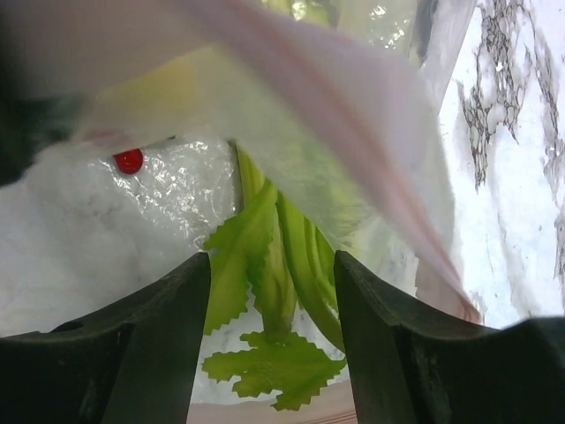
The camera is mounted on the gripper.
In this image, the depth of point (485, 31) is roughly 24.1 cm.
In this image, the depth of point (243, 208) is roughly 17.1 cm.
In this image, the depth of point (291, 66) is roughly 17.0 cm.
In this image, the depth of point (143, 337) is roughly 7.9 cm.
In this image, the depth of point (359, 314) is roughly 9.7 cm.
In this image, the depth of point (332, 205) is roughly 17.6 cm.
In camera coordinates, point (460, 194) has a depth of 23.5 cm.
